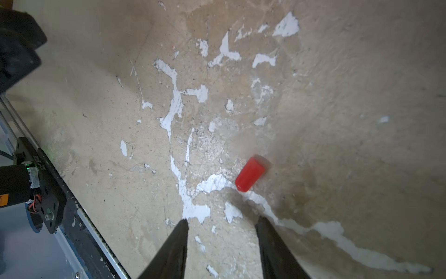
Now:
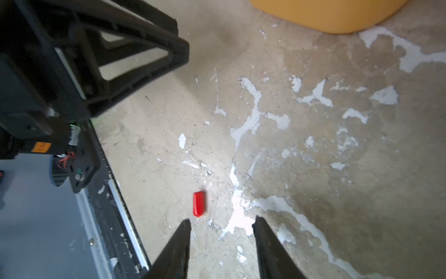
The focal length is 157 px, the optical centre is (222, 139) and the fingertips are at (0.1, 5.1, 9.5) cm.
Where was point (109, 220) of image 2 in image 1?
[88, 249]
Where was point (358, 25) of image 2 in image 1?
out of view
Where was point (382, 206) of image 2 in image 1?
[309, 150]
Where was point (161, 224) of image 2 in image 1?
[129, 237]
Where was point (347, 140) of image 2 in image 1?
[262, 90]
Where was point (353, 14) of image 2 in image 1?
out of view
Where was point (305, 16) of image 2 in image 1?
out of view
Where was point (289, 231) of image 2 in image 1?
[234, 206]
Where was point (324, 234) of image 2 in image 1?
[265, 198]
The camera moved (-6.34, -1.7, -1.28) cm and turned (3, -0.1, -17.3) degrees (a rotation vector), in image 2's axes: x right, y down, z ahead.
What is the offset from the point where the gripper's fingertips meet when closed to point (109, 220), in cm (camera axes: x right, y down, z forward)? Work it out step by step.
In image 1: (88, 249)
Lens distortion: small
Corrected for the turn = (88, 249) rotated by (-3, 0.1, 17.3) degrees = (56, 214)
Parallax in x = 56 - 109 = -53 px
Pixels from centre = 56 - 222 = -166 px
Depth = (focal length × move right - pixels from centre × move ahead) / parallax = (157 × (-6.34) - (-166) × (-1.28)) / (-53) = (-995.38 - 212.48) / (-53) = -1207.86 / (-53) = 22.8 cm
Right of the camera ≈ -16.4 cm
Down from the camera ≈ 11.1 cm
Offset = (right, down, depth) - fingertips = (-16.4, 11.1, 22.8) - (0.1, 5.1, 9.5) = (-16.5, 6.0, 13.3) cm
Is that point where the fingertips would close? no
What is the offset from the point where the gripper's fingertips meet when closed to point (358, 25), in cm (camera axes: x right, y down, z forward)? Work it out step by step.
In image 1: out of view, so can't triangulate
Depth by eye ≈ 12.1 cm
Right of the camera ≈ 10.5 cm
Down from the camera ≈ -8.2 cm
Offset = (right, down, depth) - fingertips = (10.5, -8.2, 12.1) - (0.1, 5.1, 9.5) = (10.4, -13.3, 2.6) cm
Is that point where the fingertips would close? no
